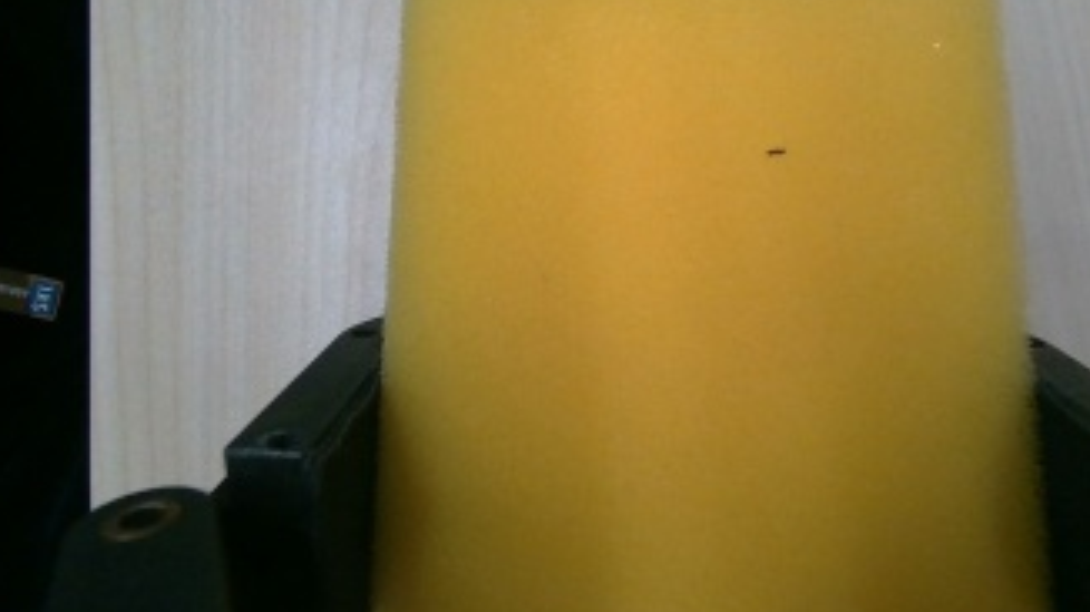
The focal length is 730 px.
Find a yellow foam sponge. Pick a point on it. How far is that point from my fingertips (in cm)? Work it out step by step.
Where the fingertips would meet: pixel (668, 342), depth ≈ 11.2 cm
Yellow foam sponge: pixel (707, 476), depth ≈ 6.4 cm
Forward = object depth - fingertip depth = 6.4 - 11.2 = -4.8 cm
Right of the fingertips ≈ 0.0 cm
Down from the fingertips ≈ 0.9 cm
Distance = √(forward² + right² + down²) = √((-4.8)² + 0.0² + 0.9²) = 4.9 cm
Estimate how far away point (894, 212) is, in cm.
6.8
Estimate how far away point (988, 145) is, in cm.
6.9
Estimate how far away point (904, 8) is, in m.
0.070
